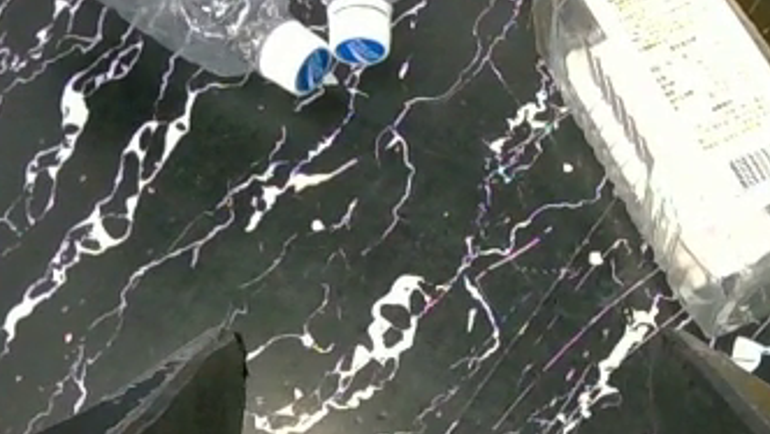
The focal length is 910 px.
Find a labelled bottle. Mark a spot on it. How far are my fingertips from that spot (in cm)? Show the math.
Where the fingertips would meet: at (450, 358), depth ~ 14.9 cm
Labelled bottle: at (747, 196), depth ~ 34.4 cm
Ahead = object depth - fingertip depth = 34.4 - 14.9 = 19.5 cm
Right of the fingertips ~ 11.0 cm
Down from the fingertips ~ -3.6 cm
Distance = sqrt(ahead**2 + right**2 + down**2) = sqrt(19.5**2 + 11.0**2 + (-3.6)**2) = 22.7 cm
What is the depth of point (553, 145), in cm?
45.1
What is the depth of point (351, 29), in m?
0.437
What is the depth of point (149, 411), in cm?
10.6
